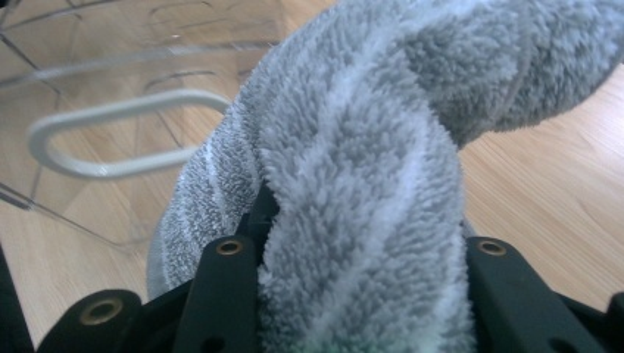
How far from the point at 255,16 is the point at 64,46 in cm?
21.4

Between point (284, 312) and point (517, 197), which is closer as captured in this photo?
point (284, 312)

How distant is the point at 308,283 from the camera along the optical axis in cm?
6.5

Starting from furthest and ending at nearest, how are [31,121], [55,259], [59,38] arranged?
[59,38]
[31,121]
[55,259]

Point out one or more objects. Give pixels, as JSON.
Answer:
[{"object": "grey cloth", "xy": [368, 147]}]

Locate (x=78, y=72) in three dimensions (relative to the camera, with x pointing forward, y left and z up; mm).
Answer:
(326, 239, 108)

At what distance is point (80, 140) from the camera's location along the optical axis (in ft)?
0.92

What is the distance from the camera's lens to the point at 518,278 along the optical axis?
64 millimetres

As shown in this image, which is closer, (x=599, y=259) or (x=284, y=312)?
(x=284, y=312)

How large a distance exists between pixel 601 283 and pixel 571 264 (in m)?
0.02

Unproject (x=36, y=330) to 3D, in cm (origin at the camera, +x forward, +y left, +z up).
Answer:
(20.3, 17.5, -9.8)

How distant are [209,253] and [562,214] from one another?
245 millimetres

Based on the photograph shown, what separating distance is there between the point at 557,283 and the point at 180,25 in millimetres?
412

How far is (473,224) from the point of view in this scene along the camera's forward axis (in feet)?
0.72

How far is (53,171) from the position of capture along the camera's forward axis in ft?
0.86

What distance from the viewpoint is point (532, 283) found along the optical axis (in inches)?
2.47

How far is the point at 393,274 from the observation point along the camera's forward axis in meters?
0.06

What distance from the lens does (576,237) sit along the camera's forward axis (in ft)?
0.69
